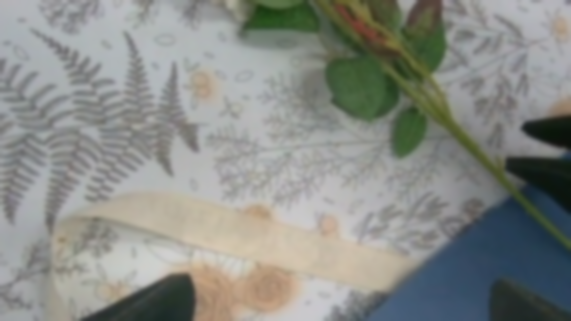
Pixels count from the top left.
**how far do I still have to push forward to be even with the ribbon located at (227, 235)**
~0.098 meters.

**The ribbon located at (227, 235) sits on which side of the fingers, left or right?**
Left.

